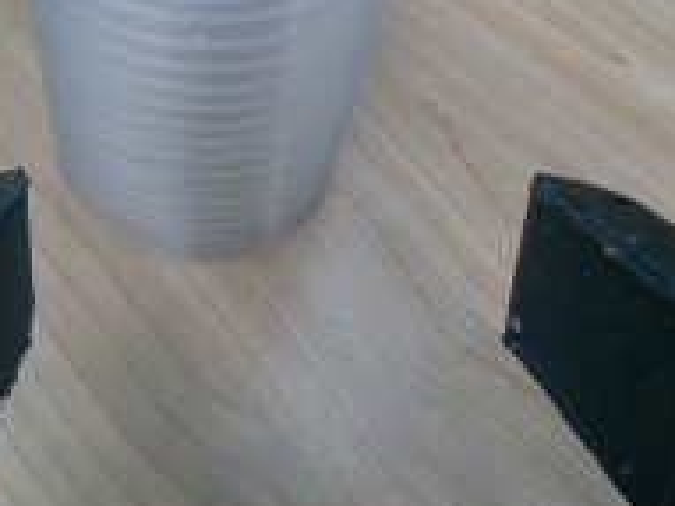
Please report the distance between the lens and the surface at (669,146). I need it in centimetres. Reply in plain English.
In camera coordinates, the surface at (669,146) has a depth of 22.3 centimetres.
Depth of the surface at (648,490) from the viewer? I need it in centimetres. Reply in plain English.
From the lens, the surface at (648,490) is about 8.5 centimetres away.
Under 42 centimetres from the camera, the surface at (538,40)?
Yes
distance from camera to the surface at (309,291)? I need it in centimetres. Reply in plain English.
In this image, the depth of the surface at (309,291) is roughly 18.1 centimetres.
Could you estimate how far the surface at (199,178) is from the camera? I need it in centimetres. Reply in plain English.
Measured from the camera, the surface at (199,178) is 14.9 centimetres away.
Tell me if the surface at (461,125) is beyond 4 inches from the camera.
Yes
